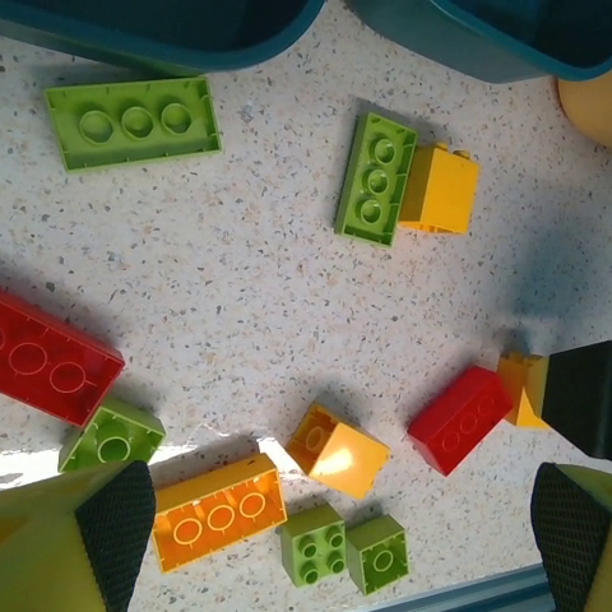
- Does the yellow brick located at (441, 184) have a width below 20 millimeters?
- no
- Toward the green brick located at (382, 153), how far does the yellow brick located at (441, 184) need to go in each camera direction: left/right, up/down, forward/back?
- 30 millimeters left, 18 millimeters up, 8 millimeters forward
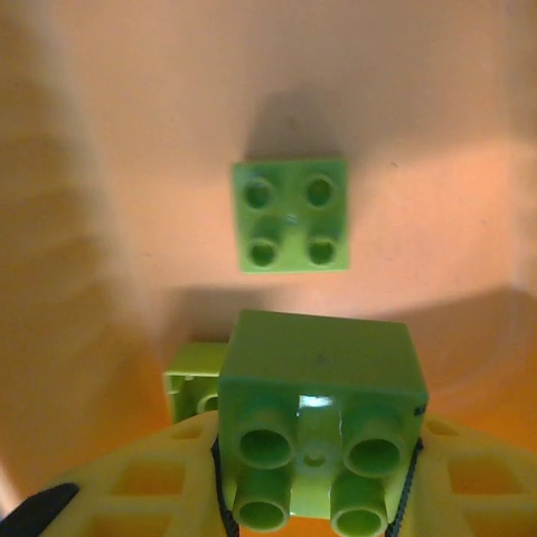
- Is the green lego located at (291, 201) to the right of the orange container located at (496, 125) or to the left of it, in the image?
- left
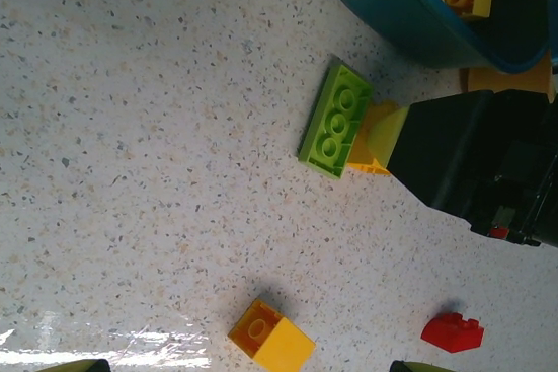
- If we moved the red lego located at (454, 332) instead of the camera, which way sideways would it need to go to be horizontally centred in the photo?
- left
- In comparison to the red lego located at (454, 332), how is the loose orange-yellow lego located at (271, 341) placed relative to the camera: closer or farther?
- closer
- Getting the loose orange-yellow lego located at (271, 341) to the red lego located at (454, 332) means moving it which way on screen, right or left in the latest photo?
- right
